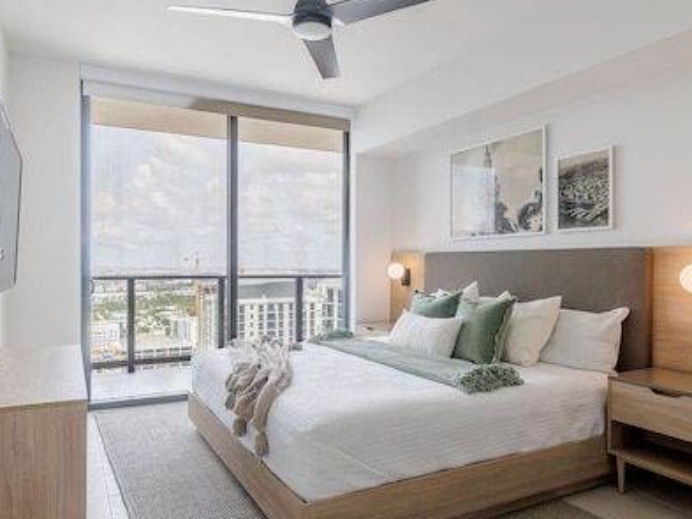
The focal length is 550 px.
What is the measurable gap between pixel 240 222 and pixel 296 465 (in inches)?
129

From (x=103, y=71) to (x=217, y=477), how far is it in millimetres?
3352

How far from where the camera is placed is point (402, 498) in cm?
236

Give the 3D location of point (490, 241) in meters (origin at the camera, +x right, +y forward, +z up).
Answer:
(1.19, 4.52, 0.15)

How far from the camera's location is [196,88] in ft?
15.9

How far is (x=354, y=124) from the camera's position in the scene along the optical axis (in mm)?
5646

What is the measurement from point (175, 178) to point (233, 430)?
2837mm

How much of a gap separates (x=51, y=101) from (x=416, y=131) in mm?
2950

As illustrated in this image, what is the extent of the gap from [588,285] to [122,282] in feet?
12.3

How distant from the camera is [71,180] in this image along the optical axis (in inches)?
172

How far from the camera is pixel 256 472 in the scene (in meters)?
2.66

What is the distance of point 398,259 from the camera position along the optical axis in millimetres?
5567

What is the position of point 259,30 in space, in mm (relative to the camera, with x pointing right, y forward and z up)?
(-585, 3692, 1548)

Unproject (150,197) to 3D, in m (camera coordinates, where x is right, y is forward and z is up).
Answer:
(-1.74, 4.85, 0.55)

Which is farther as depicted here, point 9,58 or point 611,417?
point 9,58

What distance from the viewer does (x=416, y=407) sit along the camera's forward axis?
8.18 feet

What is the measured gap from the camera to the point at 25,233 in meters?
4.20

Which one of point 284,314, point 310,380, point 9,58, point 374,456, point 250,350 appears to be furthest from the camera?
point 284,314

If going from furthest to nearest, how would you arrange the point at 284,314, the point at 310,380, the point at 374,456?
the point at 284,314 → the point at 310,380 → the point at 374,456

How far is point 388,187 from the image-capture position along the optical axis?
5.84 m

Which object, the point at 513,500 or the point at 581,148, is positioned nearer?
the point at 513,500

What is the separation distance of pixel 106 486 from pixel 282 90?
352 centimetres
